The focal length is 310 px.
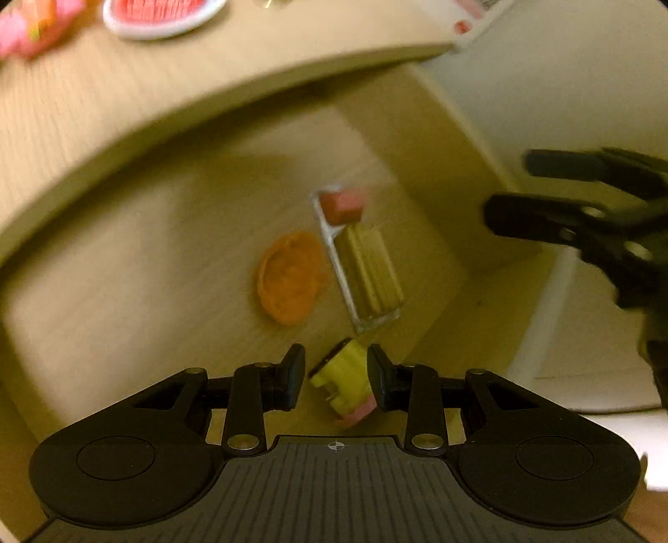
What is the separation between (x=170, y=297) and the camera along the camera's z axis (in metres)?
0.17

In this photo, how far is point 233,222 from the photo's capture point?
0.636ft

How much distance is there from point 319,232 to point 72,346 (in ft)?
0.61

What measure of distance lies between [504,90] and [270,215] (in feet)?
0.67

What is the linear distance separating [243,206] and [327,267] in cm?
7.3

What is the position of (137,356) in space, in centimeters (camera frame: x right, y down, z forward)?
(-11.6, 4.7, 15.3)

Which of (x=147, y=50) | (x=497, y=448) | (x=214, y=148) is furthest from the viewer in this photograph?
(x=214, y=148)

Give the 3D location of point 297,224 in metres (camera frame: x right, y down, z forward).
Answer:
(-0.025, -0.036, 0.215)

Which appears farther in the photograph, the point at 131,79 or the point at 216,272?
the point at 216,272

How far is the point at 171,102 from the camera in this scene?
0.08m

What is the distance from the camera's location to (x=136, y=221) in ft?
0.54

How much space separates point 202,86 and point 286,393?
0.10 meters

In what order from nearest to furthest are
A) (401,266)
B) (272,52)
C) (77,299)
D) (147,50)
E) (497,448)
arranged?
1. (497,448)
2. (147,50)
3. (272,52)
4. (77,299)
5. (401,266)

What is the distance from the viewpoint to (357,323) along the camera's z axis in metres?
0.22

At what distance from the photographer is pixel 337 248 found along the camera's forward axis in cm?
22.4

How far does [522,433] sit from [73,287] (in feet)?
0.73

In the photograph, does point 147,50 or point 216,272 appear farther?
point 216,272

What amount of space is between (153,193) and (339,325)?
15.6cm

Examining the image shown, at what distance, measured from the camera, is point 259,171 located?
20.8cm

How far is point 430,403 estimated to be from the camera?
0.07m

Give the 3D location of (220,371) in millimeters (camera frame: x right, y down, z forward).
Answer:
(-70, 59, 176)

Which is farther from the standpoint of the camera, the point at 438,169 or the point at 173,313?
the point at 438,169

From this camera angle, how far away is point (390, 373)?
0.10 metres
